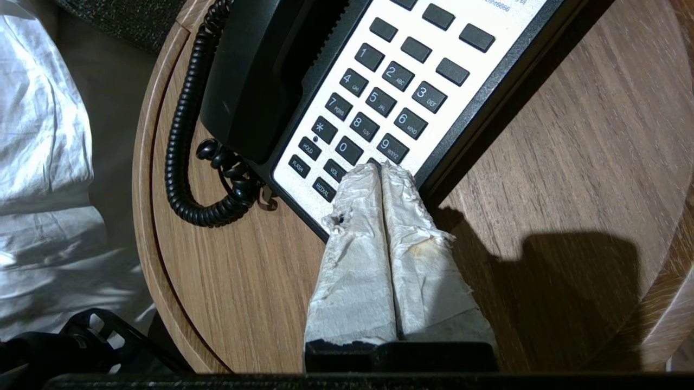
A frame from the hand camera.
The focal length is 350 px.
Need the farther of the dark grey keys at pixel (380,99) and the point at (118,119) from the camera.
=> the point at (118,119)
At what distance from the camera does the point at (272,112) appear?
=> approx. 0.20 m
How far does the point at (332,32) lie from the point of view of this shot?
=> approx. 0.19 m
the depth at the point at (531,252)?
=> approx. 0.18 m
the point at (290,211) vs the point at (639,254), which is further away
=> the point at (290,211)
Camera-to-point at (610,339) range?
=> approx. 0.16 m
